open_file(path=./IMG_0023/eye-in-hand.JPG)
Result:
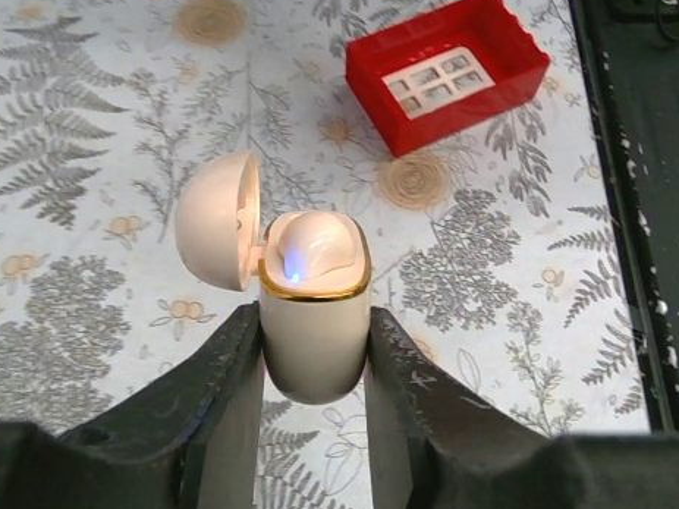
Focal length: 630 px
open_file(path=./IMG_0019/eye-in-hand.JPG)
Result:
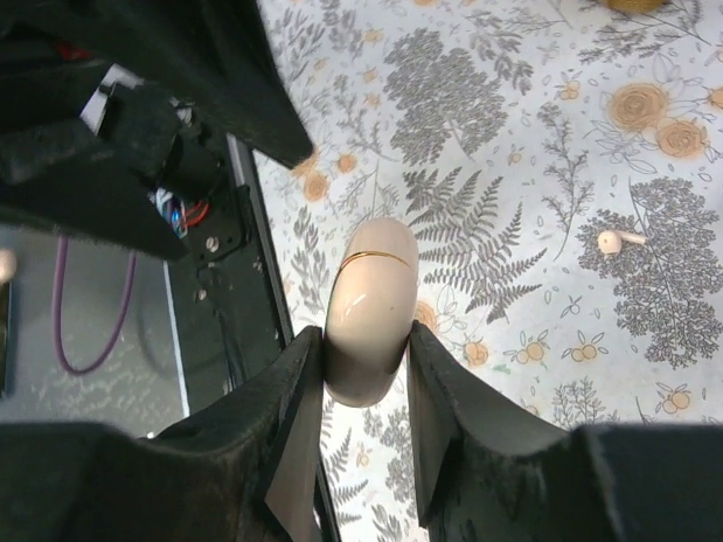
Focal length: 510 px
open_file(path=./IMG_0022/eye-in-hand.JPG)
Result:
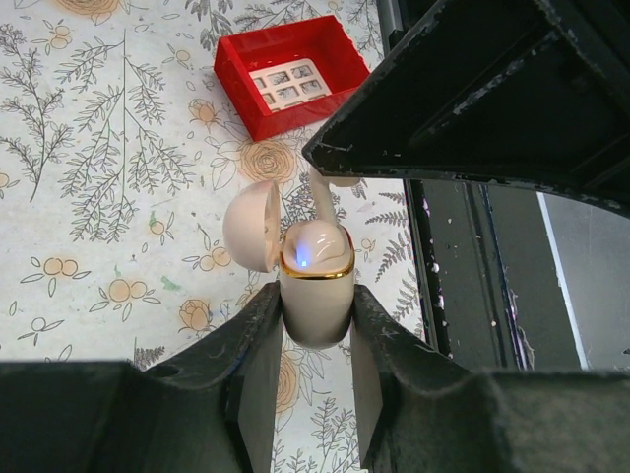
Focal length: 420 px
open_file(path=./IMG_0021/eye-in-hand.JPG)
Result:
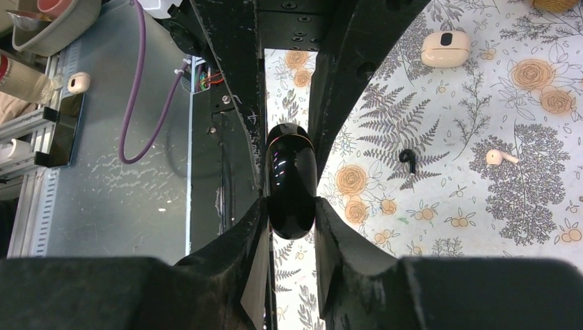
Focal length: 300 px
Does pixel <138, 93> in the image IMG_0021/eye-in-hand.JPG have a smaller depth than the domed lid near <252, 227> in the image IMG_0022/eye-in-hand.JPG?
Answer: No
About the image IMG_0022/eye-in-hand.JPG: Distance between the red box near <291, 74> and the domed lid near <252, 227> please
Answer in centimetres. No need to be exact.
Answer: About 25 centimetres
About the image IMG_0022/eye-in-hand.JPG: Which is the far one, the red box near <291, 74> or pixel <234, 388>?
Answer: The red box near <291, 74>
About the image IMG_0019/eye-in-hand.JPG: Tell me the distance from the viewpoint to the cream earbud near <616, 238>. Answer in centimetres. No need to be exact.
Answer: About 35 centimetres
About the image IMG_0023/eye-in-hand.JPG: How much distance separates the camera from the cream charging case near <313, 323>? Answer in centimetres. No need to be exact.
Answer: About 12 centimetres
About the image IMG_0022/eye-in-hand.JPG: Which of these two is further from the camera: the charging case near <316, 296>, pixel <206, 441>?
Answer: The charging case near <316, 296>
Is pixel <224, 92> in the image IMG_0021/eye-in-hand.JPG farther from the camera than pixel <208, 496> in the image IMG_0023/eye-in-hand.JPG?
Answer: Yes
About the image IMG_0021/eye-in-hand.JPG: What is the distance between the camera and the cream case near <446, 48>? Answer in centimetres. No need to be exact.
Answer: About 36 centimetres
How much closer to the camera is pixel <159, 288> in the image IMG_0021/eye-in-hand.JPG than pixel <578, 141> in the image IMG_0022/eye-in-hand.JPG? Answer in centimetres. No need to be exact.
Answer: 7 centimetres
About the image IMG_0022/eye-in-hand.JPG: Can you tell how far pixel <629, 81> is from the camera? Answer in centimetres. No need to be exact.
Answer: About 9 centimetres
